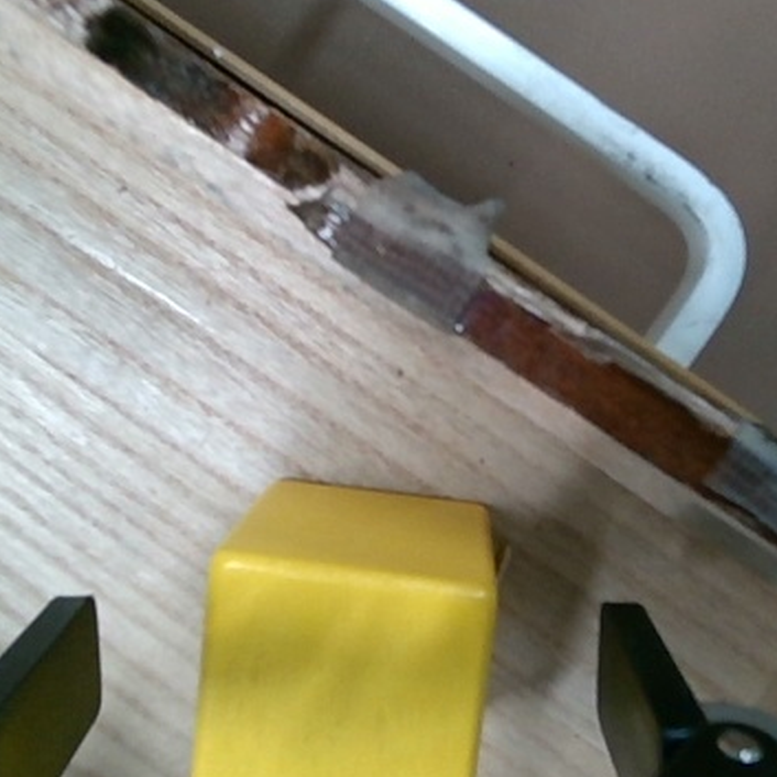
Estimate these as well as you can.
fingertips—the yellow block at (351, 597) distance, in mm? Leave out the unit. 25
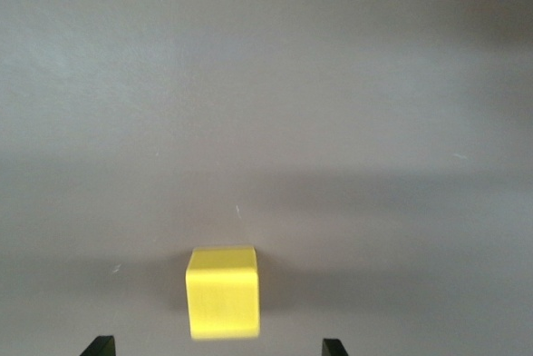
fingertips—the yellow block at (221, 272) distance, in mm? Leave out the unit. 84
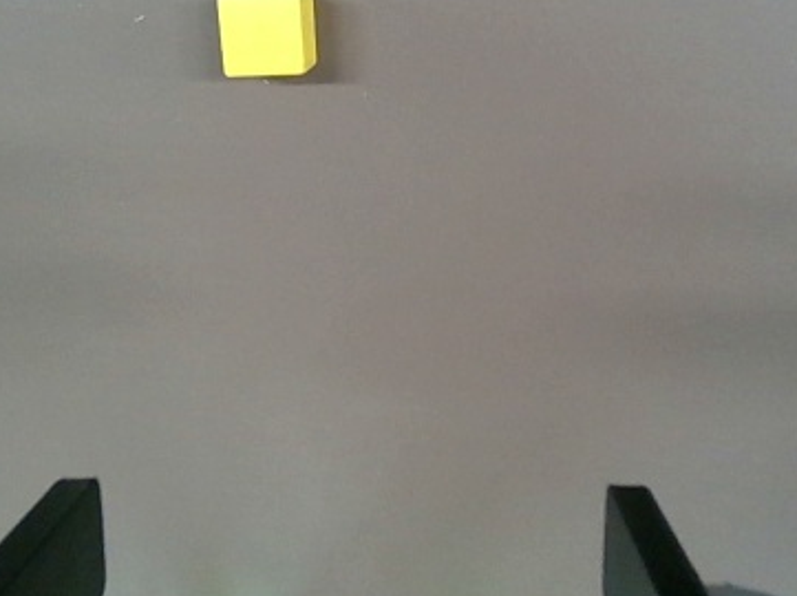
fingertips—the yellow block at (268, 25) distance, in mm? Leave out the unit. 384
